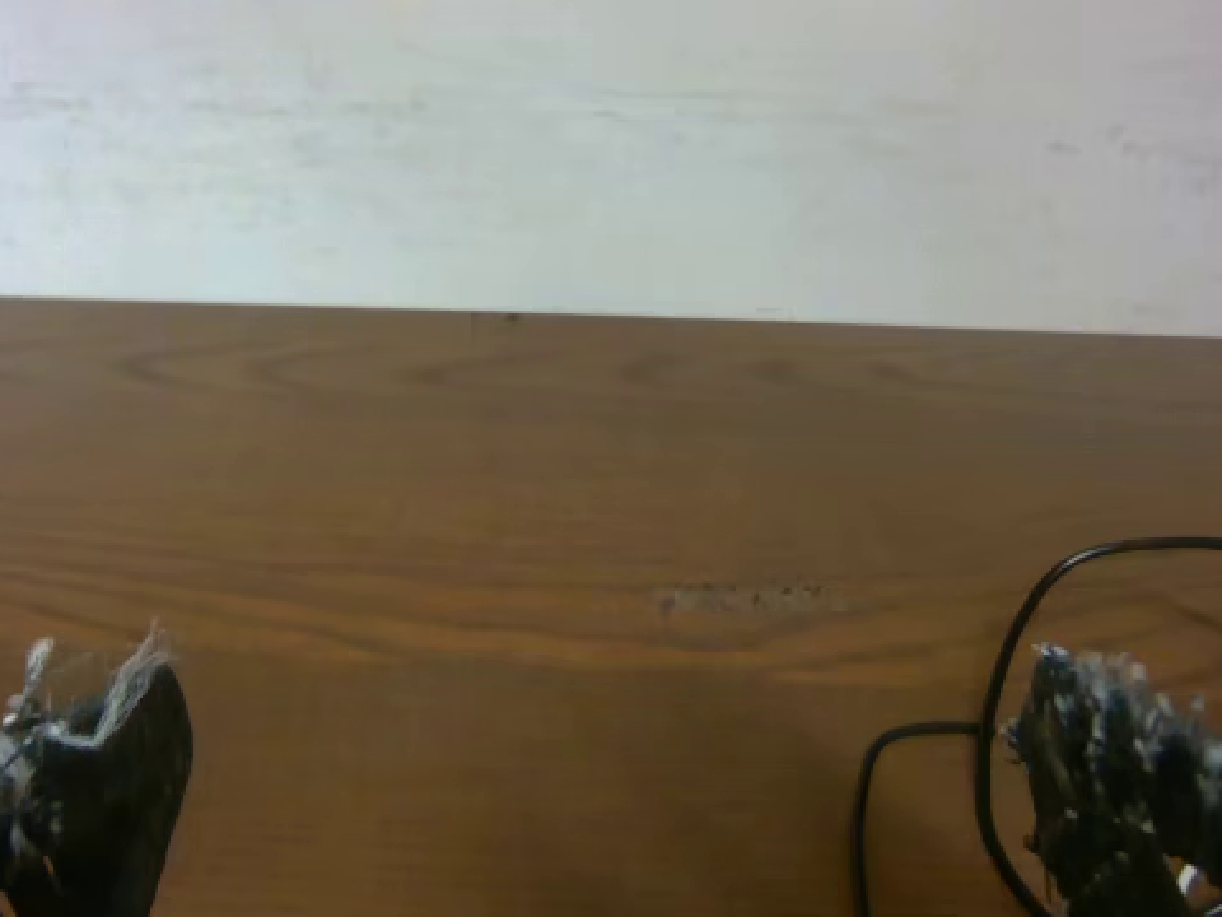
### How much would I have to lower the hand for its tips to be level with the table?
The drop is 6.5 inches.

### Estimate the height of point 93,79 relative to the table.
Its height is 6.0 inches.

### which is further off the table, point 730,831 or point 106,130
Point 106,130 is higher.

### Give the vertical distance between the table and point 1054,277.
It's 1.6 inches up.

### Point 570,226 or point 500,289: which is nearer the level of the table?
It's point 500,289.

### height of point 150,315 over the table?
Its height is 0.0 inches.

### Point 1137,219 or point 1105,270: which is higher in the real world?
It's point 1137,219.

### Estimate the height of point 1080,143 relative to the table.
It's 5.1 inches up.

